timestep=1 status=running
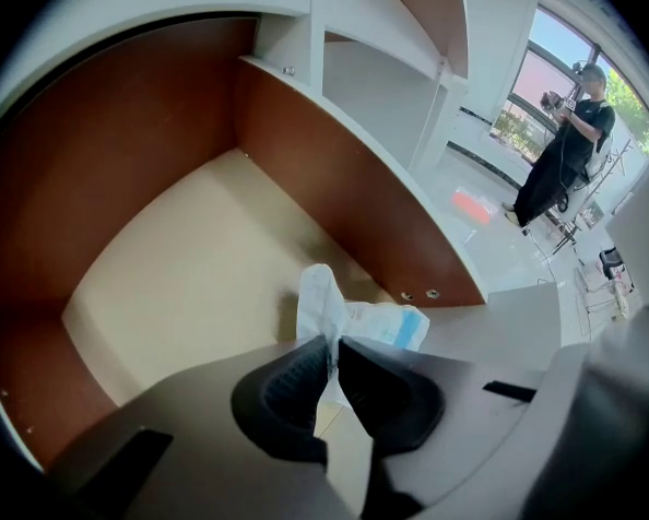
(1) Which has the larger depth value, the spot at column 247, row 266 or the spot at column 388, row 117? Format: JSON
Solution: {"value": "spot at column 388, row 117"}
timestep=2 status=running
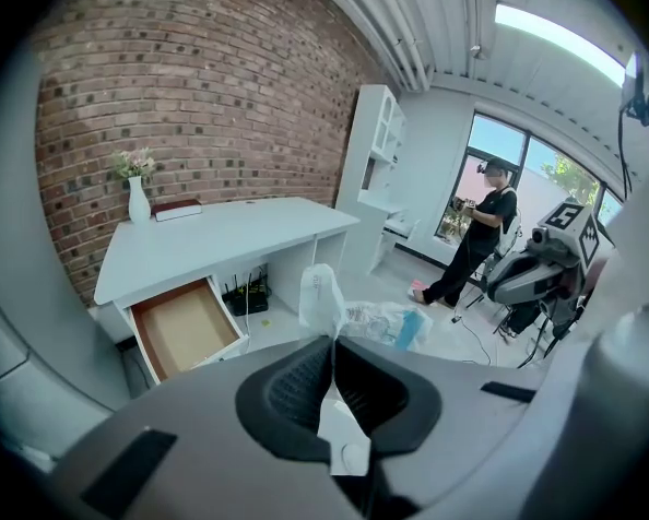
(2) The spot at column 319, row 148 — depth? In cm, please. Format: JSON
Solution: {"value_cm": 139.2}
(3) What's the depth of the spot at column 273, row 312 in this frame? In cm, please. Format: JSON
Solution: {"value_cm": 128.2}
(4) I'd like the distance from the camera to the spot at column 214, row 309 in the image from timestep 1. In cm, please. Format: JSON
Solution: {"value_cm": 14.2}
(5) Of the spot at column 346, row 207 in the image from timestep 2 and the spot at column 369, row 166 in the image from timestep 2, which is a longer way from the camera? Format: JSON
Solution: {"value": "spot at column 369, row 166 in the image from timestep 2"}
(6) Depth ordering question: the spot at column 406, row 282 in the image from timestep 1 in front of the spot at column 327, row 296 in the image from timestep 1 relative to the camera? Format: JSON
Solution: {"value": false}
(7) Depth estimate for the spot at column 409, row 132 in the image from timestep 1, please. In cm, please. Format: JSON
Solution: {"value_cm": 44.5}
